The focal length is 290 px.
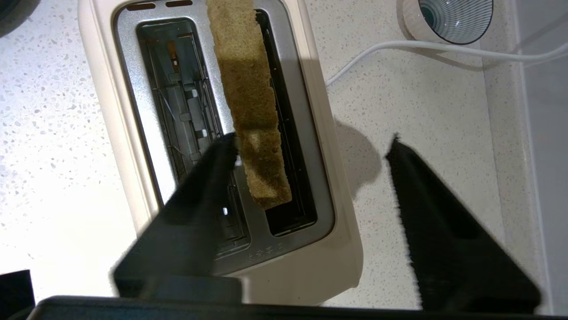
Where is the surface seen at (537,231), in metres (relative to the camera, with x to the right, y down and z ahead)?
(0.356, 0.099, 0.396)

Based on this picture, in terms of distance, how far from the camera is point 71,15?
0.871 feet

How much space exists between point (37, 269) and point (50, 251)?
0.058 ft

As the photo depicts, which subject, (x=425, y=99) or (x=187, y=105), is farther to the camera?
(x=425, y=99)

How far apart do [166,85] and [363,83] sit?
265 mm

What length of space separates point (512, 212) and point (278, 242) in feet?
1.33

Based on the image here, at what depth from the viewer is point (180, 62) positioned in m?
0.13

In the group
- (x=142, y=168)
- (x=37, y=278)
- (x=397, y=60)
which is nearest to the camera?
(x=142, y=168)

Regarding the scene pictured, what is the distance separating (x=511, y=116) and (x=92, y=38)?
48.1cm

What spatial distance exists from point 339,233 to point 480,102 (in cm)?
35.8

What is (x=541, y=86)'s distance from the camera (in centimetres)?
38.0

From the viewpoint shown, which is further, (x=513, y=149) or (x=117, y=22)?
(x=513, y=149)

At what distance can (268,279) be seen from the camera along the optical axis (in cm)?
13.0

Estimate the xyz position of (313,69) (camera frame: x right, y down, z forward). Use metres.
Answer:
(0.013, -0.044, 0.135)

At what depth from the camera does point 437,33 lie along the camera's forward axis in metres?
0.36

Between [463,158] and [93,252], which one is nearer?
[93,252]

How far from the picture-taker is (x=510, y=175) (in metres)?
0.39

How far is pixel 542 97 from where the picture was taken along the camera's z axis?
1.249 feet

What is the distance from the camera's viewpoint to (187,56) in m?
0.13

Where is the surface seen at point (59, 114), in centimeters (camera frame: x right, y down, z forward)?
(-20.7, -4.3, 25.9)

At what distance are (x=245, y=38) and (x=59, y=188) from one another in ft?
0.82

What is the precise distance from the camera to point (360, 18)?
0.34 meters

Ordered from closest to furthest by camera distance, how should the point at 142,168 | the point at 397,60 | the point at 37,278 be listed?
the point at 142,168 < the point at 37,278 < the point at 397,60
